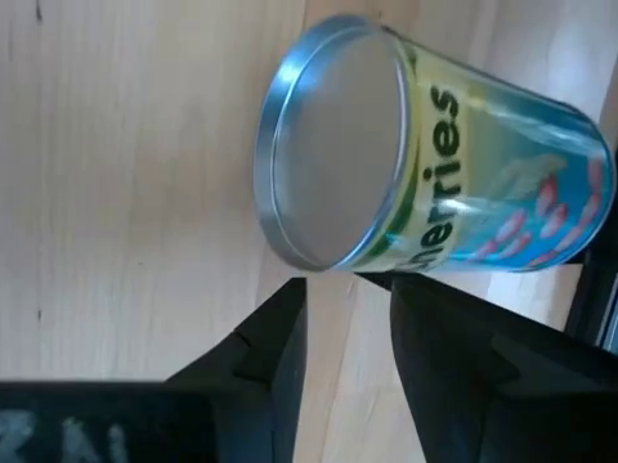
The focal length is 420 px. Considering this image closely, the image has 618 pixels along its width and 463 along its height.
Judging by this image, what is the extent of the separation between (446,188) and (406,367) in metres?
0.040

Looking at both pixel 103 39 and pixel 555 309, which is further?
pixel 555 309

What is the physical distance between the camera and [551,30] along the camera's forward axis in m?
0.203

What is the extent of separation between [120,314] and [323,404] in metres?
0.099

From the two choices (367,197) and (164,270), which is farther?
(164,270)

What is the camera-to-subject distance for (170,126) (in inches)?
4.72

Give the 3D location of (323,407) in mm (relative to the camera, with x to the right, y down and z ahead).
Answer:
(6, 77, 182)

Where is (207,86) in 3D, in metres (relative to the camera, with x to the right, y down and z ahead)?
(-0.030, -0.043, 0.123)

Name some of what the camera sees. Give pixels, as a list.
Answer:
- can [431,180]

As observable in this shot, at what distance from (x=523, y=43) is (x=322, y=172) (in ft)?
0.512

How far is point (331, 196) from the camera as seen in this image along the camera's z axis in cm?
9.6

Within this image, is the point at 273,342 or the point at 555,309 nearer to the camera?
the point at 273,342

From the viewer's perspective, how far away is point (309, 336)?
168mm

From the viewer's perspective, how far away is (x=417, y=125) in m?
0.082

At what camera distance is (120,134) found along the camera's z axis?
0.113 meters

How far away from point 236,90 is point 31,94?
0.179 ft

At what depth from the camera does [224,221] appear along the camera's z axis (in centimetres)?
13.6

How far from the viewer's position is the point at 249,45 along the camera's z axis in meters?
0.127
